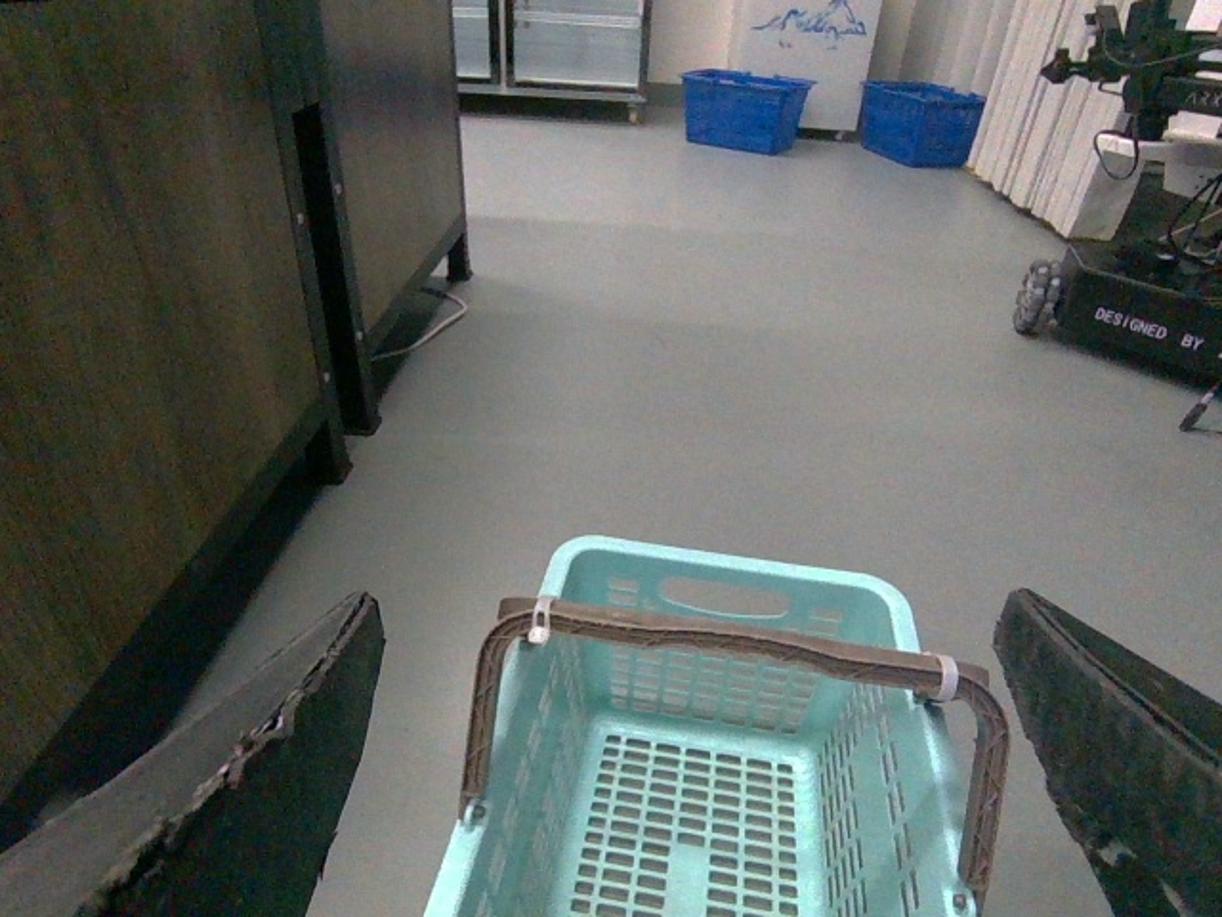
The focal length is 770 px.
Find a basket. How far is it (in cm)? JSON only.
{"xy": [676, 759], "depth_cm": 67.8}
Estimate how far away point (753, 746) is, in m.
0.690
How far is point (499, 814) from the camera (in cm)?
44.8
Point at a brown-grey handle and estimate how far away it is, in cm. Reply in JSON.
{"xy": [613, 625], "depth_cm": 40.9}
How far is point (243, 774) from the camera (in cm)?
6.8
